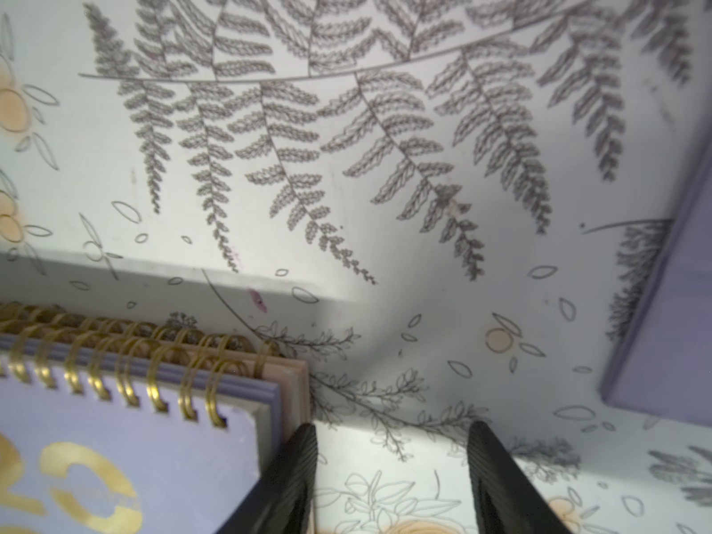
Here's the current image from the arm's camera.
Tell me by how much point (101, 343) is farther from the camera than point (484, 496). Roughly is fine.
0.02 m

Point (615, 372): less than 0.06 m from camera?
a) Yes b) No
b

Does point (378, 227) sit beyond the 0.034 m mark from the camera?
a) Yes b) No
a

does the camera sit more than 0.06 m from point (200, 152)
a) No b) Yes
b

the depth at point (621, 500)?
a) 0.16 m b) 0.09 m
b

